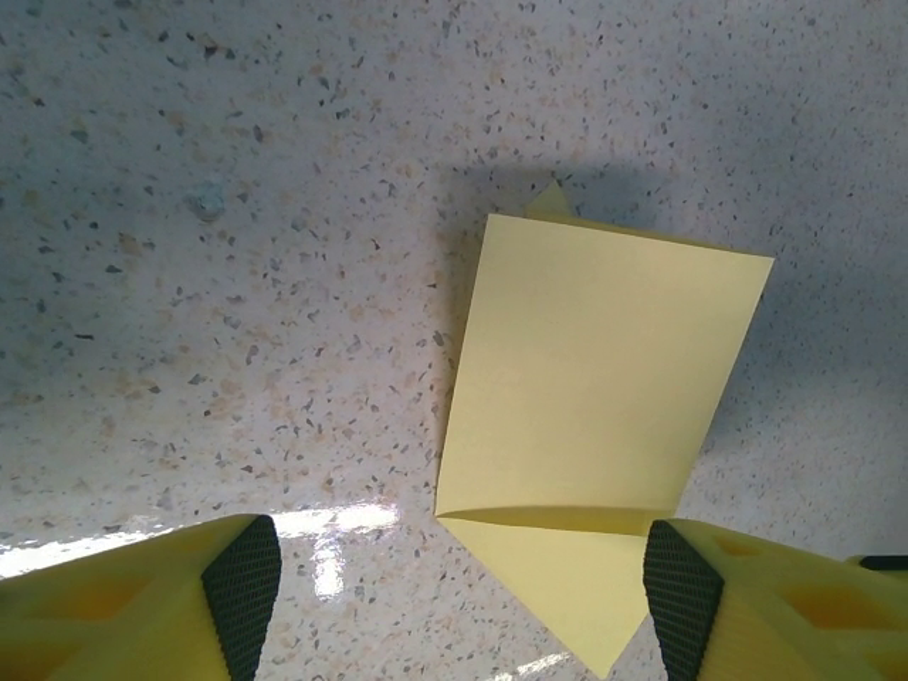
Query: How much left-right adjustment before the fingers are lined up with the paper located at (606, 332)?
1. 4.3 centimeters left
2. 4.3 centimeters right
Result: 2
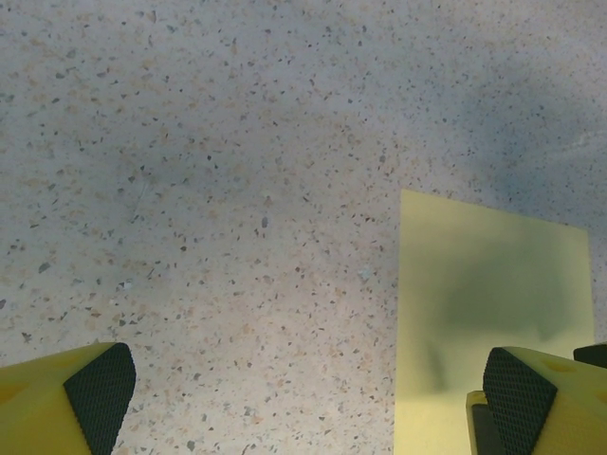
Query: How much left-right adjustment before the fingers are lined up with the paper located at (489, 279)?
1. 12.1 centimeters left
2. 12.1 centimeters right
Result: 2
